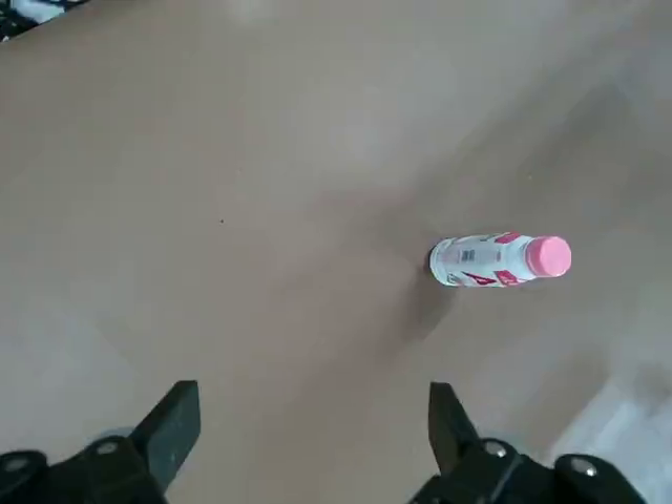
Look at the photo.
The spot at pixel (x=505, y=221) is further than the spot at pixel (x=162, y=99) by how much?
0.123 metres

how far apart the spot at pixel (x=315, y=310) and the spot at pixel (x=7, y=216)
0.366 metres

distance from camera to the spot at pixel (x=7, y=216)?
0.448 metres

